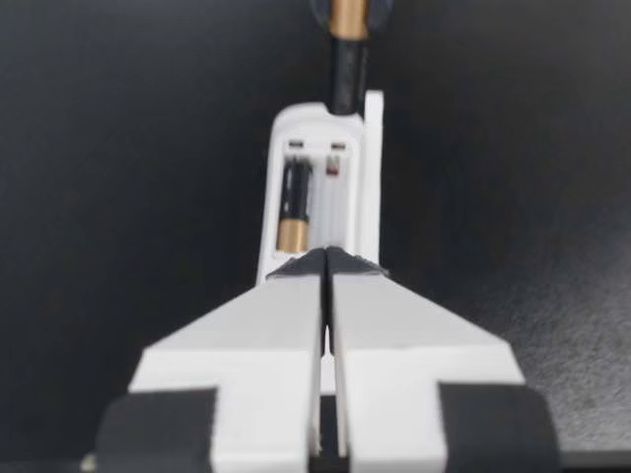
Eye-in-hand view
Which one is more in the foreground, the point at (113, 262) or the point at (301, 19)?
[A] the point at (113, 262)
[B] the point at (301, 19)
A
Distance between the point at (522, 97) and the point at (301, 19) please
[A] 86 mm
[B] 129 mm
B
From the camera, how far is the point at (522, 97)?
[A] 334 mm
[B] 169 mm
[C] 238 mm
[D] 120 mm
A
